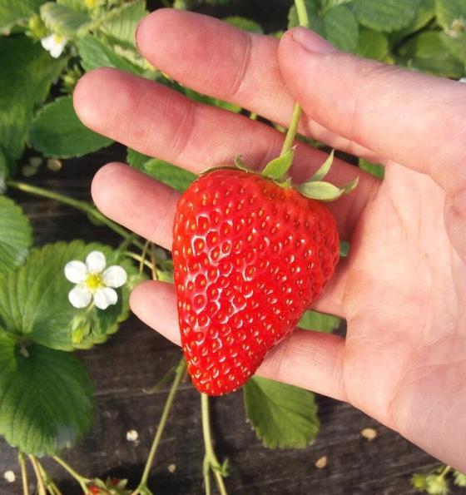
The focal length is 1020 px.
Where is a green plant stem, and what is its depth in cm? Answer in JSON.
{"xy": [76, 205], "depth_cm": 41.1}
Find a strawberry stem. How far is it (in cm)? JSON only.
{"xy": [161, 426], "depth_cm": 41.0}
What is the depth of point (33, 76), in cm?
41.0
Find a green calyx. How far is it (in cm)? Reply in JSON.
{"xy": [304, 188], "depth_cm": 32.4}
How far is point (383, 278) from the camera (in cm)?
36.1
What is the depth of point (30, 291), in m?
0.402
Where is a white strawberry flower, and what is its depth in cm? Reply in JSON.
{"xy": [94, 281], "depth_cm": 38.8}
